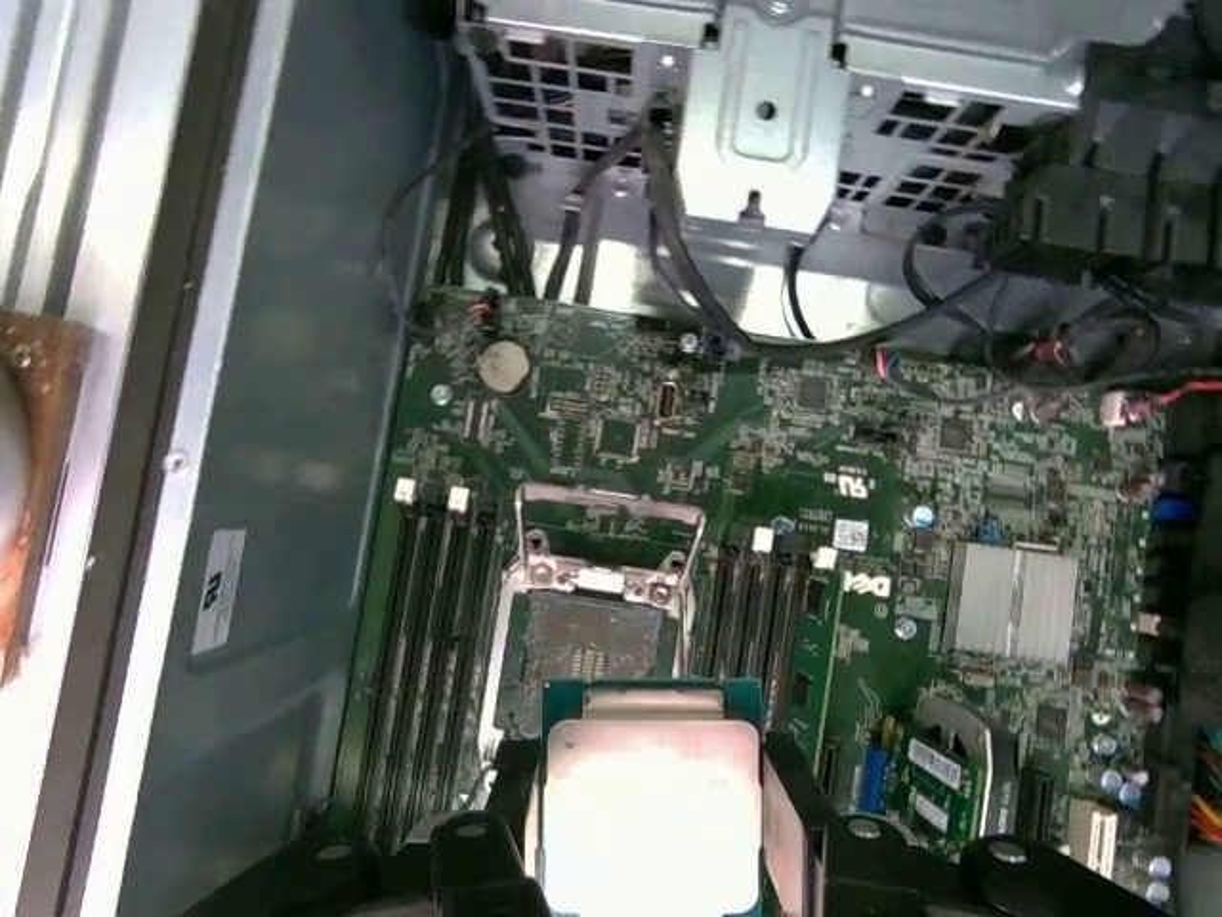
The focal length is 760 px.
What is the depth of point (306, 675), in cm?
25.6
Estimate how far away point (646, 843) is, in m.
0.148
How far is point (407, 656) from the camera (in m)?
0.290
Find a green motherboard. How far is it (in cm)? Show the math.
Location: (898, 545)
Edge pixels: (372, 561), (1131, 663)
Size in the image = √((1131 - 372)² + (663 - 561)²) = 766 px
Physical size ≈ 29.9 cm
Depth = focal length · physical size / size in the image = 760 · 29.9 / 766 = 29.7 cm
